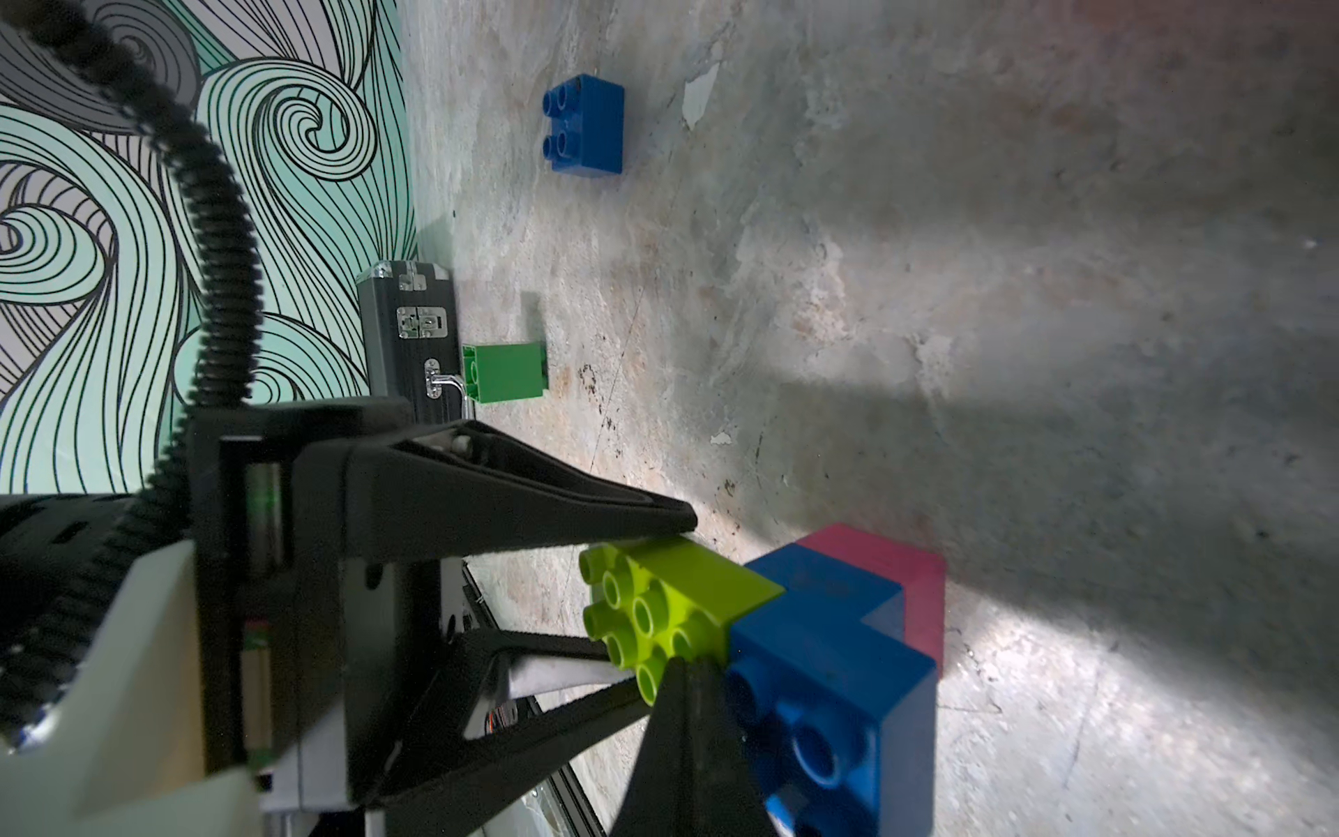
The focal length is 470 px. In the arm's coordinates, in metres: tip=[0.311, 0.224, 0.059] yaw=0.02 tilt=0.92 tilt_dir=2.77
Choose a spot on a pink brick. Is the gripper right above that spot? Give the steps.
Pink brick: pixel (883, 564)
Where the gripper would land: (854, 583)
Offset right in the image ≈ 0.014 m
Offset up in the image ≈ 0.015 m
Image right, in the arm's axes = (cos(yaw), sin(yaw)) = (cos(0.02), sin(0.02)) = (1.000, 0.020)
Image up, in the arm's axes = (-sin(yaw), cos(yaw)) = (-0.020, 1.000)
Move = offset right * image right + offset up * image up = 0.014 * (1.000, 0.020) + 0.015 * (-0.020, 1.000) = (0.014, 0.015) m
New position = tip + move = (0.311, 0.224) + (0.014, 0.015) = (0.325, 0.239) m
Length of the move = sqrt(0.014^2 + 0.015^2) = 0.021 m
Lined up (within 0.02 m)? 0.021 >= 0.02, so no
